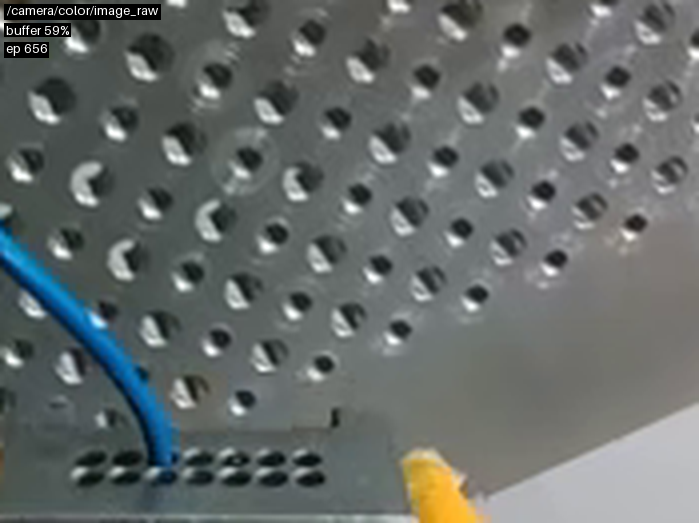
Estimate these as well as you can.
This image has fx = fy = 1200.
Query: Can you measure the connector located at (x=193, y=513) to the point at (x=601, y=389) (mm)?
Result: 225
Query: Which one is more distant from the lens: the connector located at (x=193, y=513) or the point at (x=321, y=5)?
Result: point at (x=321, y=5)
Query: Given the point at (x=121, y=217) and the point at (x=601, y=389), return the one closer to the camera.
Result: point at (x=121, y=217)
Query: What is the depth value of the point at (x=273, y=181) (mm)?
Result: 250
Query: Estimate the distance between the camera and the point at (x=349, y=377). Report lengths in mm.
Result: 288
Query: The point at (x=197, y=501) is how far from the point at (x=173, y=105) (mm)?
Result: 132
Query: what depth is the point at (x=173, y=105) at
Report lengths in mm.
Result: 232
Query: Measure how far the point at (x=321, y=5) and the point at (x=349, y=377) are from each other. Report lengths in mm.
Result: 94
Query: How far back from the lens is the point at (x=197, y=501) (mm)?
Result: 113
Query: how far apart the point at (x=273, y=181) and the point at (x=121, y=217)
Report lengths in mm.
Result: 33
